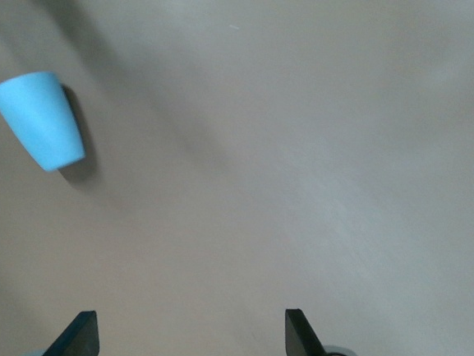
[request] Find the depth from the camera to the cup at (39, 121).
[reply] Depth: 15.1 inches.
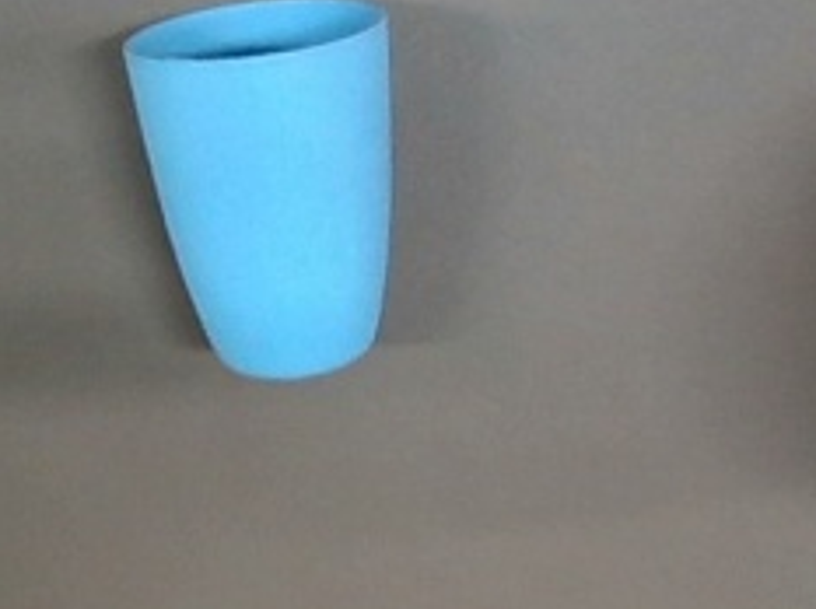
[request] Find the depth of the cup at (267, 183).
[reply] Depth: 15.2 inches.
